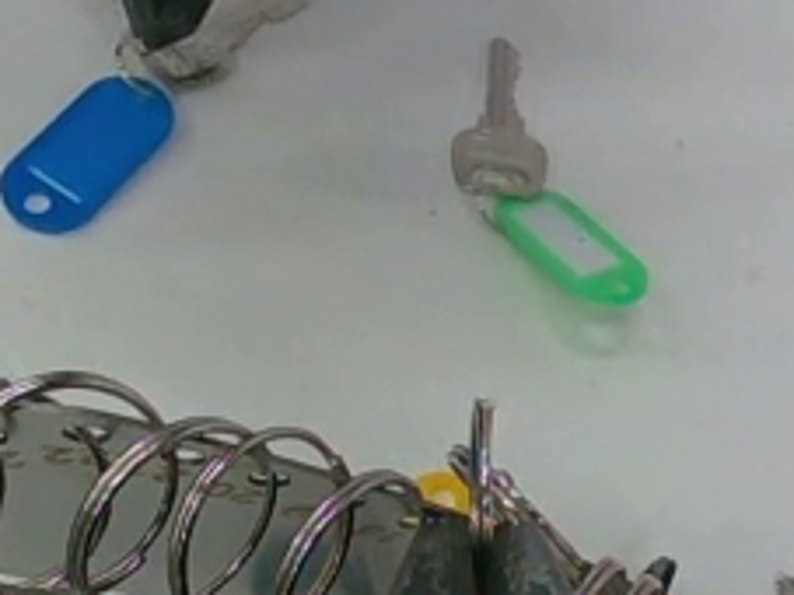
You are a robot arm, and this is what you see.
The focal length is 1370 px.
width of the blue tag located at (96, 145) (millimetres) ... 22
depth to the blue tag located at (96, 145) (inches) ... 12.2
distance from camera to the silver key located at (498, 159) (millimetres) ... 350
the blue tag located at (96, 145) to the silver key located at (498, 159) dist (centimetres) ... 10.0
